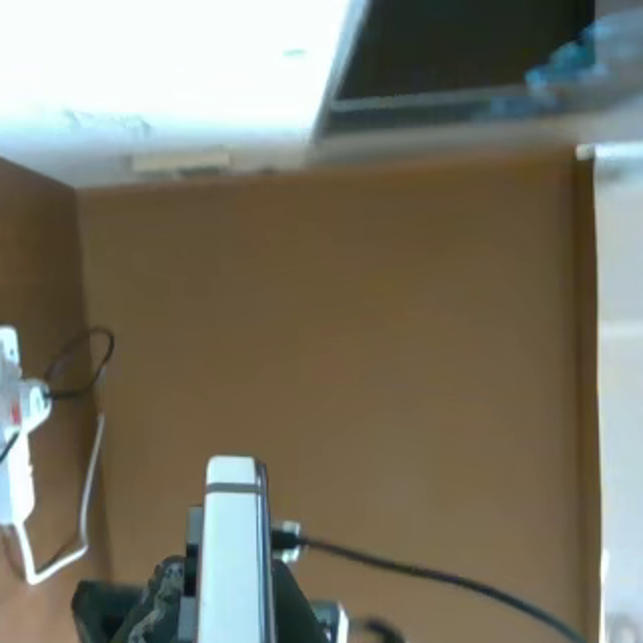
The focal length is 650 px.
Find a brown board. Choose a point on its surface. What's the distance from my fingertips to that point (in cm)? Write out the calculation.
Where the fingertips would meet: at (230, 592), depth ~ 9.5 cm
Brown board: at (347, 307), depth ~ 100.2 cm
Ahead = object depth - fingertip depth = 100.2 - 9.5 = 90.7 cm
Right of the fingertips ~ 17.1 cm
Down from the fingertips ~ -11.8 cm
Distance = sqrt(ahead**2 + right**2 + down**2) = sqrt(90.7**2 + 17.1**2 + (-11.8)**2) = 93.0 cm
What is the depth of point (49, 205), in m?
0.900
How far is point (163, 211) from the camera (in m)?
1.021
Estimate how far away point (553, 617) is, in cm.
101.5
